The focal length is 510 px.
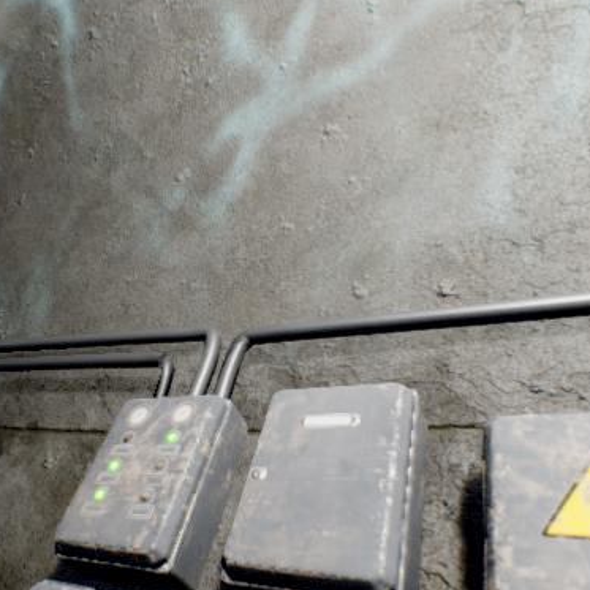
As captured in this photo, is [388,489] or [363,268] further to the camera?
[363,268]

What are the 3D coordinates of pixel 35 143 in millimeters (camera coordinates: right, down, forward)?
(-1112, -637, 2150)

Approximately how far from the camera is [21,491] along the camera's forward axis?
4.06ft

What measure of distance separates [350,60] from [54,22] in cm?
134

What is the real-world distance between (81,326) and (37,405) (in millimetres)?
304

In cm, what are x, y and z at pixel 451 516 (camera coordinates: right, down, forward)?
(26, 38, 86)

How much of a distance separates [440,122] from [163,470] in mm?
1127

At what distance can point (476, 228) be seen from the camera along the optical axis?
1275 millimetres

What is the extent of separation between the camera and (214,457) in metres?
1.01

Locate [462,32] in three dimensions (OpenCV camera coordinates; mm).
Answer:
(428, -677, 1521)

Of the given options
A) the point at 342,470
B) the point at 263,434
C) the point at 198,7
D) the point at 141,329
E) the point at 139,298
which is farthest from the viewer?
the point at 198,7

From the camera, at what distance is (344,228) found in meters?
1.43

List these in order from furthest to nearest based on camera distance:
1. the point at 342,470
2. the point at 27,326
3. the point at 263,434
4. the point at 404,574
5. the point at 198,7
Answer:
the point at 198,7, the point at 27,326, the point at 263,434, the point at 342,470, the point at 404,574

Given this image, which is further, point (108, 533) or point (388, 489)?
point (108, 533)

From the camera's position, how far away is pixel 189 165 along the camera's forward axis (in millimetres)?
1804

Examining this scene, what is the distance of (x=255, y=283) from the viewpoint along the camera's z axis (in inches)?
57.6

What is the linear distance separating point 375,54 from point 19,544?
1647 mm

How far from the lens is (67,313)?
1710 millimetres

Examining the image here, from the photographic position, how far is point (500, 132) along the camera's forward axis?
1.37 m

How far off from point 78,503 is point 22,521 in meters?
0.34

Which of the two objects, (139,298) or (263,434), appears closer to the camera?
(263,434)

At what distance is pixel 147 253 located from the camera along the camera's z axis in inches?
67.4

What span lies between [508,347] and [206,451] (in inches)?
25.3
